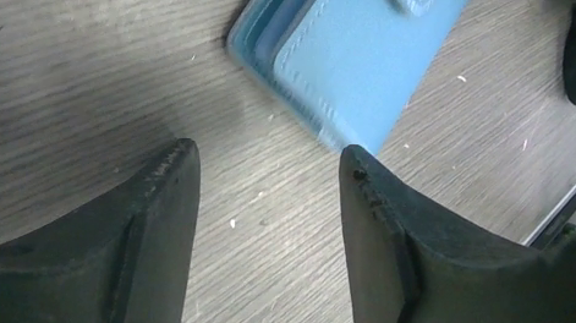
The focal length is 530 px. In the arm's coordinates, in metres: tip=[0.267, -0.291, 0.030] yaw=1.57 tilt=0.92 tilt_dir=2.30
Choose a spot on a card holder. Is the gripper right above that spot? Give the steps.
Card holder: pixel (356, 5)
Where the gripper would land: (229, 136)
Error right in the picture ≈ 0.032 m
Error up in the picture ≈ 0.039 m
Picture right, in the arm's axes = (cos(yaw), sin(yaw)) = (cos(1.57), sin(1.57)) = (0.001, 1.000)
Picture up, in the arm's axes = (-sin(yaw), cos(yaw)) = (-1.000, 0.001)
Move = error right · picture right + error up · picture up = 0.032 · (0.001, 1.000) + 0.039 · (-1.000, 0.001) = (-0.039, 0.032) m
New position = tip + move = (0.267, -0.291) + (-0.039, 0.032) = (0.228, -0.259) m
Distance to move = √((-0.039)² + 0.032²) = 0.050 m
Lined up (within 0.02 m)? 0.050 ≥ 0.02, so no
